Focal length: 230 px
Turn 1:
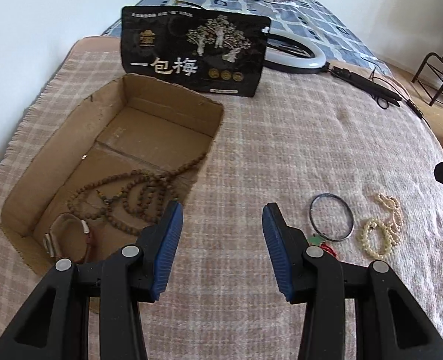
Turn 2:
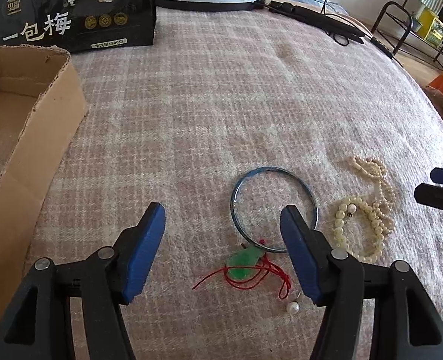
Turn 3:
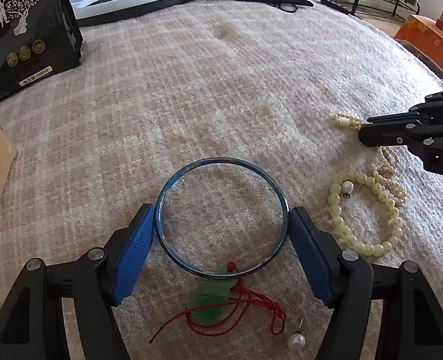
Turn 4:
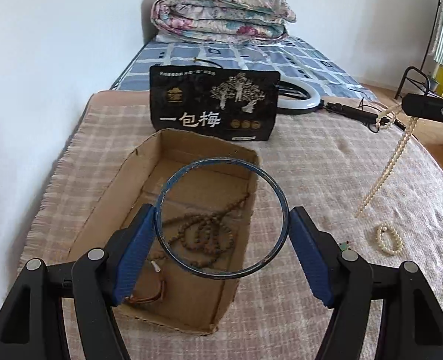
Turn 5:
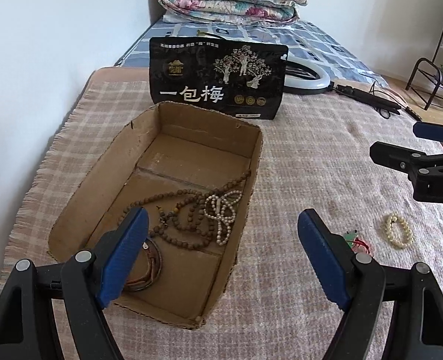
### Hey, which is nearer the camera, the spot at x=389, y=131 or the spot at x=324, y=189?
The spot at x=324, y=189, it seems.

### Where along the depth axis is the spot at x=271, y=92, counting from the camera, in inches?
About 14.9 inches.

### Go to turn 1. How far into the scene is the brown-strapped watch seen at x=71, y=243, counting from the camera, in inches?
About 8.3 inches.

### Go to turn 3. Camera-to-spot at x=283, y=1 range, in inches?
Looks like 12.6 inches.

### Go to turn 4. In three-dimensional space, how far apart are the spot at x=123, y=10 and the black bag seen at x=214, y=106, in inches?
I'd say 24.2 inches.

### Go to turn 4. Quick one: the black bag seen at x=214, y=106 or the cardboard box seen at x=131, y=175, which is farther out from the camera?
It would be the black bag.

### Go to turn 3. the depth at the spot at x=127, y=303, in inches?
Somewhere near 3.8 inches.

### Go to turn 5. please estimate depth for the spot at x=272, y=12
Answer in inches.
Maybe 35.7 inches.

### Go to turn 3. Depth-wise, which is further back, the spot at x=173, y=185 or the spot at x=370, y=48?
The more distant is the spot at x=370, y=48.

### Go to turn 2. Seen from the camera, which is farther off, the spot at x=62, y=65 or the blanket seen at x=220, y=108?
The farther one is the blanket seen at x=220, y=108.

